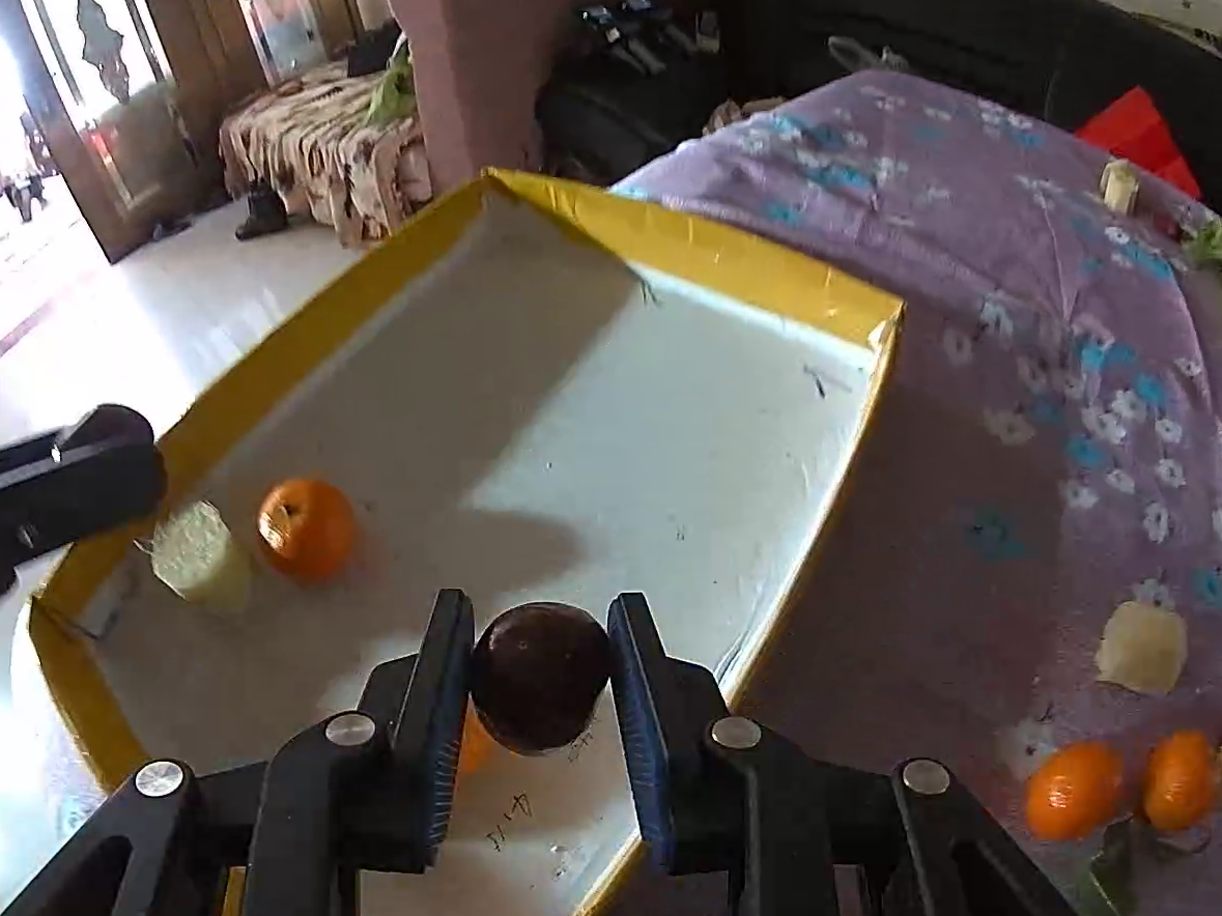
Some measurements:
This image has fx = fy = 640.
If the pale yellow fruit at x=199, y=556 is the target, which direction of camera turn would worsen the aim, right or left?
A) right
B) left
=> A
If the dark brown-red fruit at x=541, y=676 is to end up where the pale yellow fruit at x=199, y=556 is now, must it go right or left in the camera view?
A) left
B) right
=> A
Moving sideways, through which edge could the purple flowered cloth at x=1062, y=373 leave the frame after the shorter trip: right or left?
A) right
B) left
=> A
